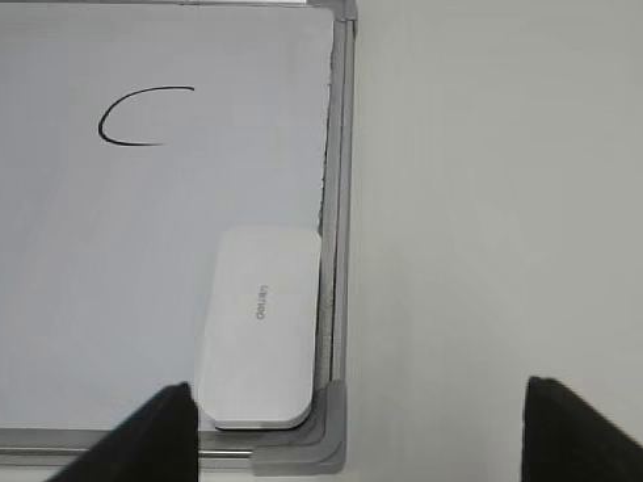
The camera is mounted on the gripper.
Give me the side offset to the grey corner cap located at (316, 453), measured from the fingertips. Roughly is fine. 2 cm left
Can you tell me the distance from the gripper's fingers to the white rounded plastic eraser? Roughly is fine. 23 cm
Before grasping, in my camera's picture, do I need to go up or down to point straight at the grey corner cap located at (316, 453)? down
